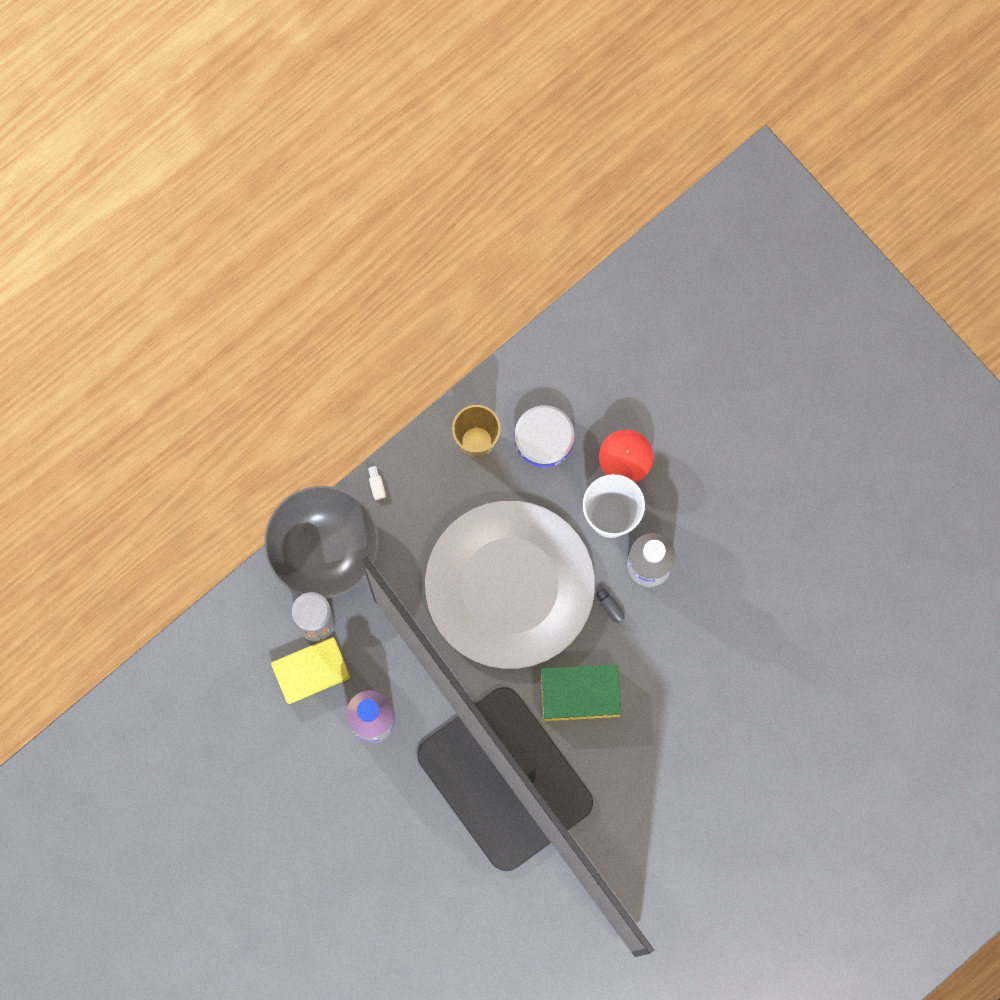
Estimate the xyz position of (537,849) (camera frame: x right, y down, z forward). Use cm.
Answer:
(5.2, 48.8, 387.6)

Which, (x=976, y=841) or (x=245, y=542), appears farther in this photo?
(x=245, y=542)

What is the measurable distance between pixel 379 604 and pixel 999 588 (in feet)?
2.914

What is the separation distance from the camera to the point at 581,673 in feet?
12.769

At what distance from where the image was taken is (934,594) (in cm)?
394.8

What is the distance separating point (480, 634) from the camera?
392.9 centimetres

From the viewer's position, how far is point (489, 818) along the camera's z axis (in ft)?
12.739

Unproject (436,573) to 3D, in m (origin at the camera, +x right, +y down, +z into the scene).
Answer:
(-0.090, 0.104, 3.937)

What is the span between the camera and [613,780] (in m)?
3.902

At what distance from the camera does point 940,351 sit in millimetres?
4009

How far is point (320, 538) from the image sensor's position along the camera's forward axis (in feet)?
12.983

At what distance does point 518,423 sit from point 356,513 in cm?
26.4

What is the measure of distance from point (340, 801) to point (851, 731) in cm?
72.6

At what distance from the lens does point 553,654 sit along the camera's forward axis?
3.914 metres

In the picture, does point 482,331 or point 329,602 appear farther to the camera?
point 482,331

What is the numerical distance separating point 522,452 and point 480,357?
1.009 metres

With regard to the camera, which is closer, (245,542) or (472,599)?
(472,599)
